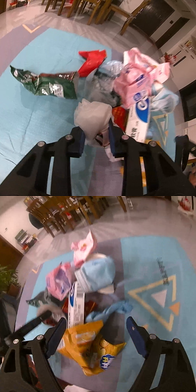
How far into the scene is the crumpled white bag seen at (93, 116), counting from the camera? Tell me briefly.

I'd say 10.2 cm.

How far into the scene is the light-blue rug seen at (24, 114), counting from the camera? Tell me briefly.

I'd say 12.4 cm.

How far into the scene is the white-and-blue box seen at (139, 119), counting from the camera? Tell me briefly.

I'd say 15.5 cm.

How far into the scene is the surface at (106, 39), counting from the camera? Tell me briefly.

I'd say 100.7 cm.

